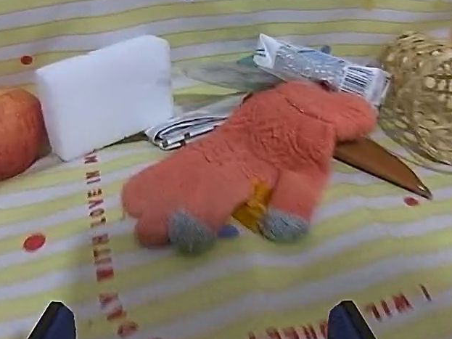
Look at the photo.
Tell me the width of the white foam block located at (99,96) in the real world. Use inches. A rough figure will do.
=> 3 inches
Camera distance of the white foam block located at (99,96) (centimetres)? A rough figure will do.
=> 32 centimetres
